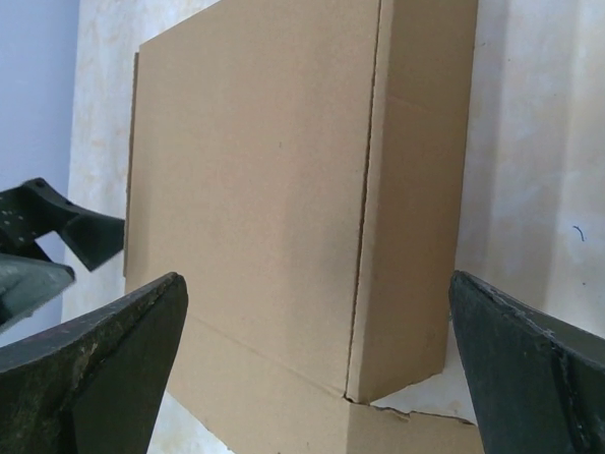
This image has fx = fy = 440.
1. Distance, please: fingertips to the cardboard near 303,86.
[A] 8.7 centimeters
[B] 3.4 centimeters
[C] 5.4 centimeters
A
